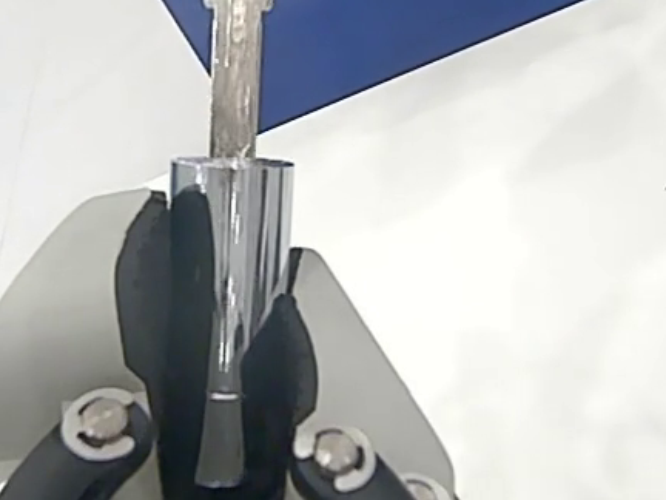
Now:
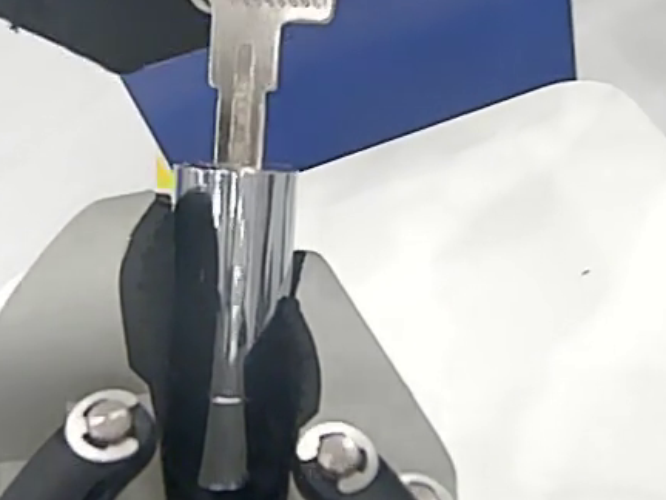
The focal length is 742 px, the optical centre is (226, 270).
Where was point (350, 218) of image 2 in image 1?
[419, 135]
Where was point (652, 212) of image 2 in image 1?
out of view
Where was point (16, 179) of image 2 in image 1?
[74, 117]
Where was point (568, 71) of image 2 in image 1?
out of view
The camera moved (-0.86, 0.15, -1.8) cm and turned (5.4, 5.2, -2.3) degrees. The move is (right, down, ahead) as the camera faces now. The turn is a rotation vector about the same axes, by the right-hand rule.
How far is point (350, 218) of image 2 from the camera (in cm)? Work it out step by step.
Match in image 1: (419, 135)
Lens distortion: small
Without the rotation = (419, 135) rotated by (-5.4, -5.2, 2.3) degrees = (350, 214)
Parallax in y = 214 - 218 = -4 px, too small to triangulate
Estimated depth ≈ 60.9 cm
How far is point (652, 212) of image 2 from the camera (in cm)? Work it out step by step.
Match in image 1: out of view, so can't triangulate
Estimated depth ≈ 50.2 cm
